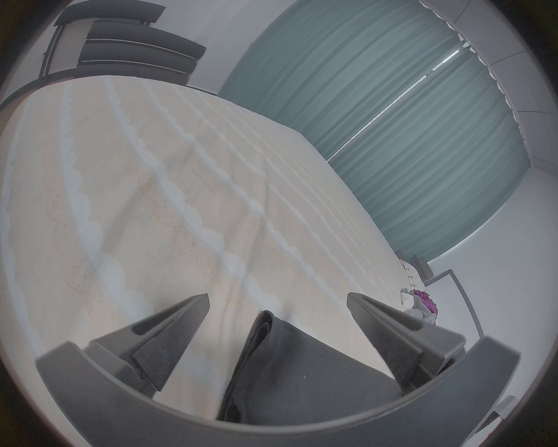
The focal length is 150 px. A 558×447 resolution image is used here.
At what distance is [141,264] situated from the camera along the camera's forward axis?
7.7 cm

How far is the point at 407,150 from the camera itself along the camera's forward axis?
42.70 inches

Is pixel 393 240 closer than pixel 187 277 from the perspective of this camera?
No

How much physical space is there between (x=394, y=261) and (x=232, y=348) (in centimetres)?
118.5

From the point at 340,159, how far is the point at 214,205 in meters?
1.549

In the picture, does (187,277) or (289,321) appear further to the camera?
(289,321)

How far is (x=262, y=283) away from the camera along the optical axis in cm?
13.7

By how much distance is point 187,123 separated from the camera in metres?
0.194

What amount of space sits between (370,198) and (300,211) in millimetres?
1496

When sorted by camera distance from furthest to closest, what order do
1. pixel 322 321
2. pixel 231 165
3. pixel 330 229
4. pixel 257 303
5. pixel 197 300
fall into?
pixel 330 229 > pixel 231 165 > pixel 322 321 > pixel 257 303 > pixel 197 300

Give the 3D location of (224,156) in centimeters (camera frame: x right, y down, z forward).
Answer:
(-8.2, -10.2, 21.1)

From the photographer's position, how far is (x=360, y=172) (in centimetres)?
136.0

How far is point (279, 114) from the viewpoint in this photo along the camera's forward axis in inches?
56.77

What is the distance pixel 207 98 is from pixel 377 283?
2.320ft

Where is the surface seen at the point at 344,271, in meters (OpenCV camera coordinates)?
(0.127, 0.092, 0.266)

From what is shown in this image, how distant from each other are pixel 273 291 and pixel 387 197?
1.697 meters

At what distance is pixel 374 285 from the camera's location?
0.341 m

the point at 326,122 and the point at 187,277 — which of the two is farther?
the point at 326,122

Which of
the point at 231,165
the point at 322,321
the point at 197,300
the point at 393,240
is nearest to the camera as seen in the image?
the point at 197,300

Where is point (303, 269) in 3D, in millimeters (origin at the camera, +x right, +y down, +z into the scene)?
(32, 59, 188)

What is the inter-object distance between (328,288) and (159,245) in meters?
0.211

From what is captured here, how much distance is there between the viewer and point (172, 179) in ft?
0.416

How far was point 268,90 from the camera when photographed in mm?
1370
